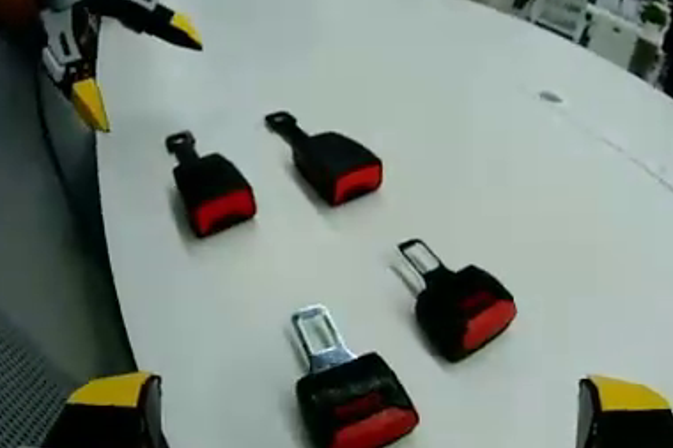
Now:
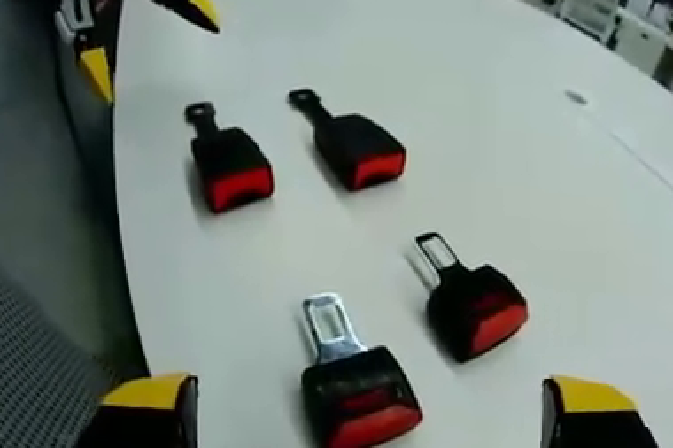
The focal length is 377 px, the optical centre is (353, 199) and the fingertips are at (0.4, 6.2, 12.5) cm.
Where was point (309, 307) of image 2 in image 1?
[298, 320]
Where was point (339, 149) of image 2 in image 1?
[317, 167]
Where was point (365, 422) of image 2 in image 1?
[361, 427]
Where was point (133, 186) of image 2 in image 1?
[121, 219]
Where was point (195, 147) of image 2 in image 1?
[177, 175]
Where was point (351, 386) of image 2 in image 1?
[343, 392]
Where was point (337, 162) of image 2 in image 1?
[316, 179]
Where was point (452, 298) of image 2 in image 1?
[439, 300]
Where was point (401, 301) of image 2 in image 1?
[388, 308]
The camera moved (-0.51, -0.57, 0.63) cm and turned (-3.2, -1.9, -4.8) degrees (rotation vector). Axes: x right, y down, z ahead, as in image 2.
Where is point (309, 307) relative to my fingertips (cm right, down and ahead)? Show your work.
In image 1: (298, 320)
Lens distortion: too large to triangulate
Depth ≈ 20.6 cm
Right of the camera ≈ -2.5 cm
Down from the camera ≈ 6.1 cm
Offset = (right, down, depth) - fingertips = (-2.5, 6.1, 20.6) - (0.4, 6.2, 12.5) = (-2.9, -0.1, 8.1) cm
Is that point where the fingertips would close? no
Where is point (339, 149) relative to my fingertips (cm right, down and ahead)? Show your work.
In image 1: (317, 167)
Lens distortion: small
Corrected for the turn = (317, 167) rotated by (3.2, 1.9, 4.8) degrees = (333, 143)
Shift in x = 333 - 339 = -6 px, too small to triangulate
Depth ≈ 28.8 cm
Right of the camera = (x - centre x) × depth / focal length = (339 - 353) × 28.8 / 377 = -1.1 cm
Down from the camera = (y - centre y) × depth / focal length = (149 - 199) × 28.8 / 377 = -3.8 cm
Offset = (right, down, depth) - fingertips = (-1.1, -3.8, 28.8) - (0.4, 6.2, 12.5) = (-1.5, -10.0, 16.3) cm
Is that point where the fingertips would close? no
